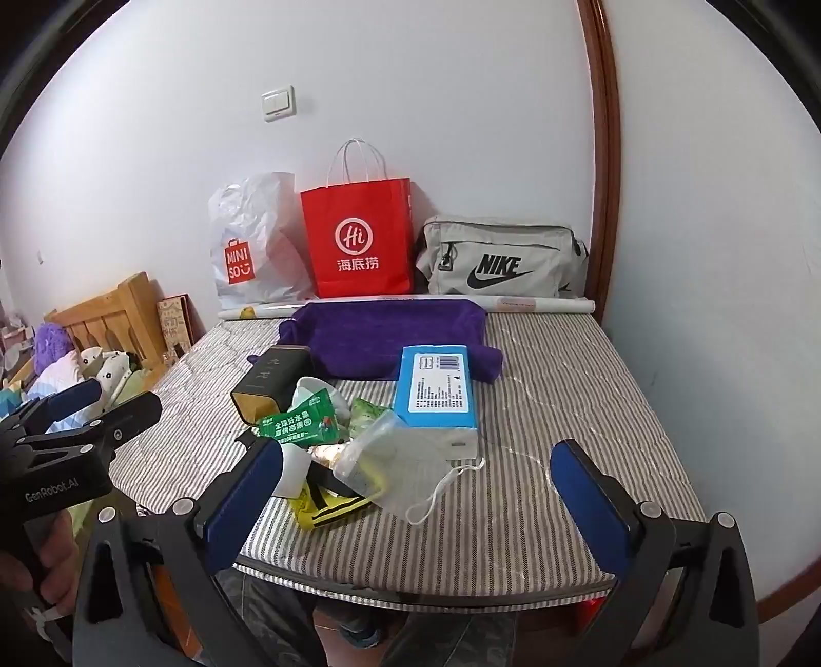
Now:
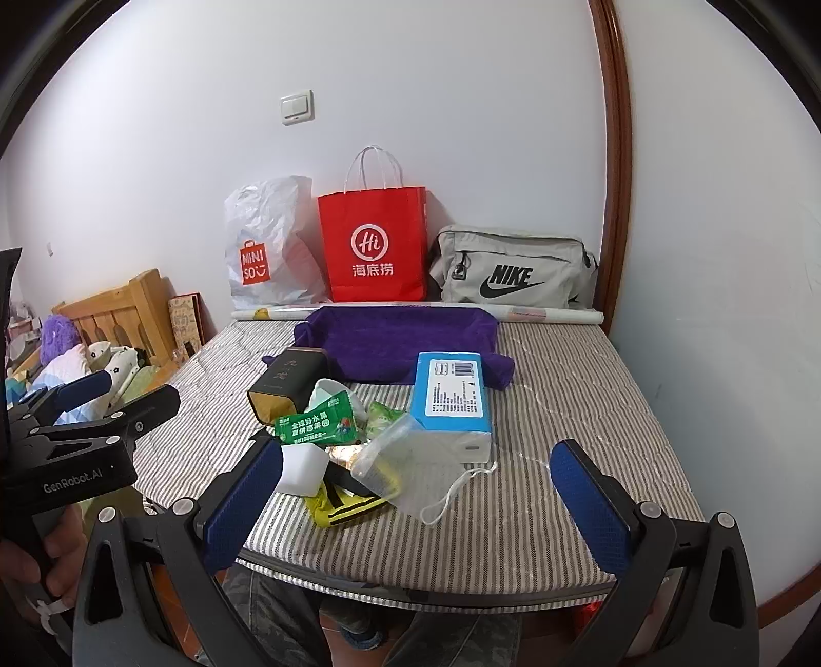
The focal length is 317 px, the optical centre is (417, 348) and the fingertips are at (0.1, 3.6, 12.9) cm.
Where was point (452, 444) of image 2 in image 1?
[437, 440]
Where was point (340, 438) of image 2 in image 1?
[322, 437]
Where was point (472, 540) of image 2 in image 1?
[460, 539]
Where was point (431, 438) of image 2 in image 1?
[415, 435]
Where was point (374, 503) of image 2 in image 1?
[358, 503]
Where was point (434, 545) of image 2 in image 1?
[421, 545]
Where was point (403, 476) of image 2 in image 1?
[388, 475]
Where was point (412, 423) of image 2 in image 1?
[395, 420]
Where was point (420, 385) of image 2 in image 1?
[404, 380]
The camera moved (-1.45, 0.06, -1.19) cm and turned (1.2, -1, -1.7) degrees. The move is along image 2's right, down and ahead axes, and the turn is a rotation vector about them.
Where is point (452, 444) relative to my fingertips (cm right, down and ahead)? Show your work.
Same point in image 1: (437, 440)
Lens distortion: too large to triangulate
Estimated depth ~ 33.2 cm
Right of the camera ~ 3.8 cm
Down from the camera ~ 10.4 cm
Offset = (right, down, depth) - fingertips = (3.8, 10.4, 33.2) - (0.1, 3.6, 12.9) = (3.7, 6.8, 20.3) cm
Between the fingers? no
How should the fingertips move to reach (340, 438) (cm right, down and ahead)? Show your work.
Same point in image 1: (322, 437)
Lens distortion: too large to triangulate
Estimated depth ~ 33.0 cm
Right of the camera ~ -8.4 cm
Down from the camera ~ 9.8 cm
Offset = (right, down, depth) - fingertips = (-8.4, 9.8, 33.0) - (0.1, 3.6, 12.9) = (-8.5, 6.2, 20.1) cm
Between the fingers? no
